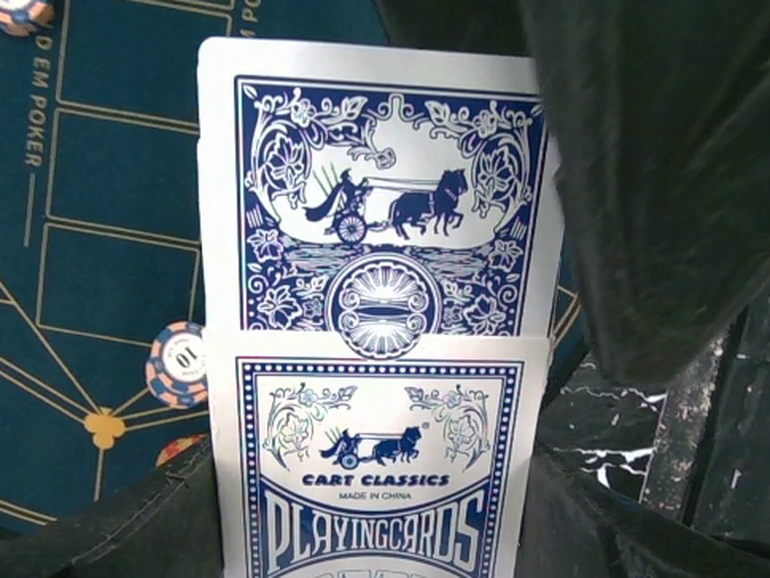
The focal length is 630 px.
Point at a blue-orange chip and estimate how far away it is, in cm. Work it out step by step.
Position in the image: (175, 367)
Edges: (170, 326), (179, 407)
Size in pixels = √((179 - 170)² + (407 - 326)²) = 81 px
Physical size ≈ 4.7 cm
Distance = focal length · physical size / size in pixels = 630 · 4.7 / 81 = 36.6 cm
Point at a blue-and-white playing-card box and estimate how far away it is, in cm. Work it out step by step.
Position in the image: (381, 209)
Edges: (381, 48), (381, 357)
Size in pixels = 357 - 48 = 309 px
Physical size ≈ 5.2 cm
Distance = focal length · physical size / size in pixels = 630 · 5.2 / 309 = 10.6 cm
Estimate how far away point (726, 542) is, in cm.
38.7
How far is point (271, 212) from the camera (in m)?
0.11
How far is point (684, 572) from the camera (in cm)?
7.0
